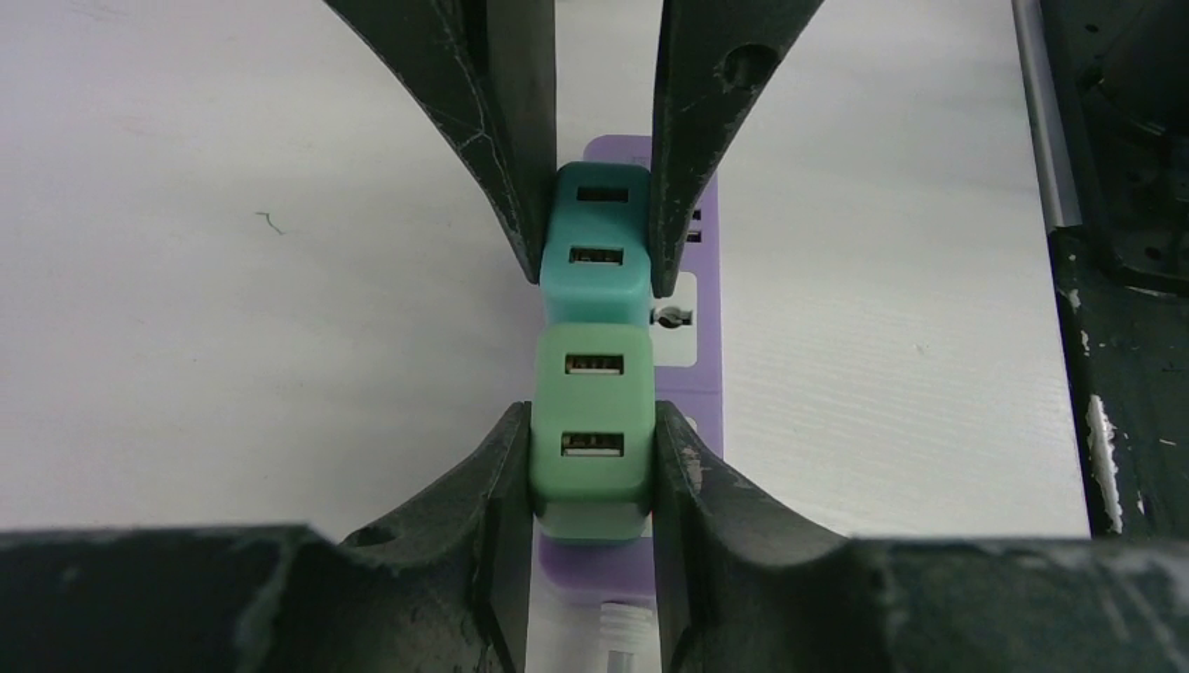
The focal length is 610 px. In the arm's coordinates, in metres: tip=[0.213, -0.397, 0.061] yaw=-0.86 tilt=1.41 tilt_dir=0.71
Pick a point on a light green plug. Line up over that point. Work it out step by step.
Light green plug: at (593, 400)
Spot straight below the gripper: (596, 414)
Error right in the picture ≈ 0.000 m
Error up in the picture ≈ -0.008 m (as if seen from straight overhead; perspective puts the point's pixel above the landing spot)
Picture right, in the arm's axes = (cos(yaw), sin(yaw)) = (cos(-0.86), sin(-0.86)) = (0.652, -0.758)
Picture up, in the arm's axes = (-sin(yaw), cos(yaw)) = (0.758, 0.652)
Move = error right × picture right + error up × picture up = 0.000 × (0.652, -0.758) + (-0.008) × (0.758, 0.652) = (-0.006, -0.005) m
Goal = tip + move = (0.213, -0.397) + (-0.006, -0.005) = (0.207, -0.402) m
Distance to move = √((-0.006)² + (-0.005)²) = 0.008 m
Lined up to begin with (within 0.02 m)? 0.008 < 0.02, so yes
